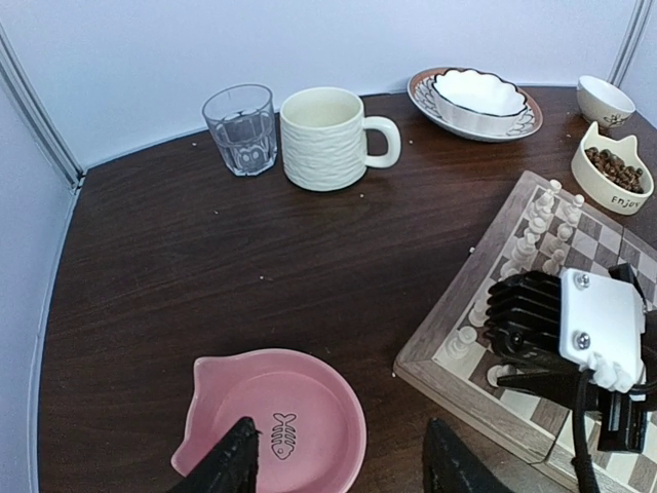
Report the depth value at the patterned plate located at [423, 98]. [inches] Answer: It's about 17.4 inches away.
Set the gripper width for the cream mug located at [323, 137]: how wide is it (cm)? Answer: Maybe 12.6 centimetres.
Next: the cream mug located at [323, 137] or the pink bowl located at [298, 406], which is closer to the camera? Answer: The pink bowl is closer to the camera.
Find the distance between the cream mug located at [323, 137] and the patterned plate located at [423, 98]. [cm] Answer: Estimated: 20.4 centimetres.
